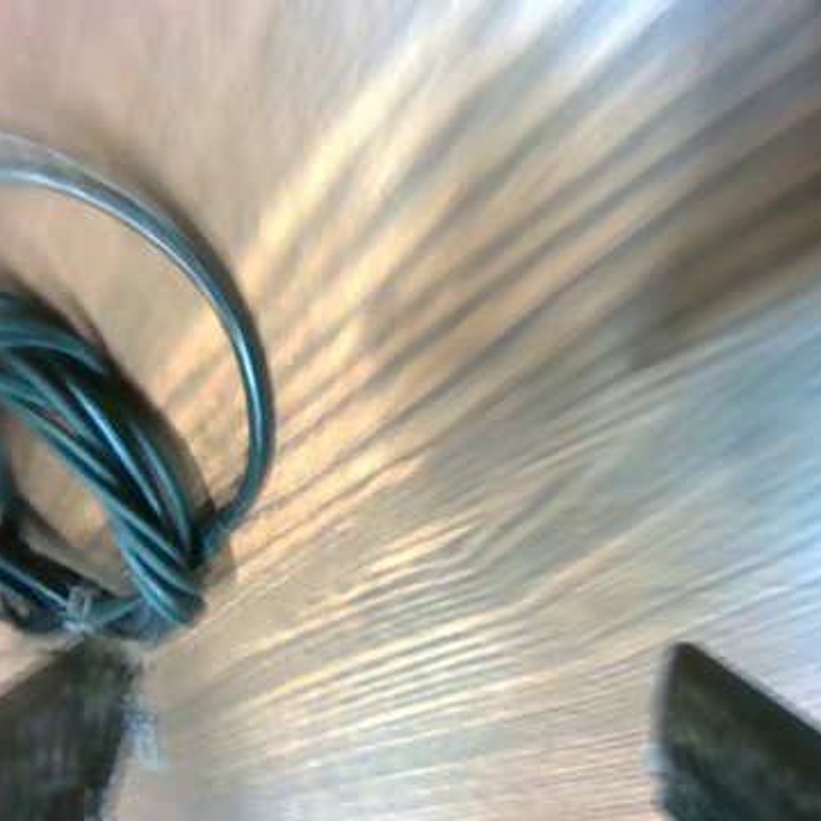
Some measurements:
In the gripper's forward direction, the gap from the tips to the blurred coil at x=46, y=502 measures 127 mm.
The lateral shift required before the jaws line up with the blurred coil at x=46, y=502 is 115 mm left.
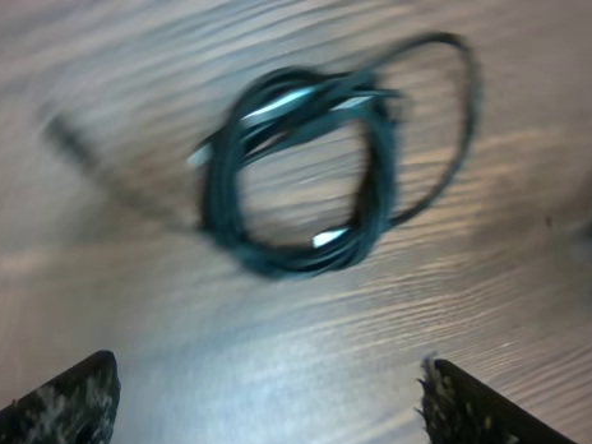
In the gripper's forward direction, the gap from the tips to the coil at x=300, y=179 measures 147 mm.
The lateral shift required before the jaws line up with the coil at x=300, y=179 is 13 mm right.
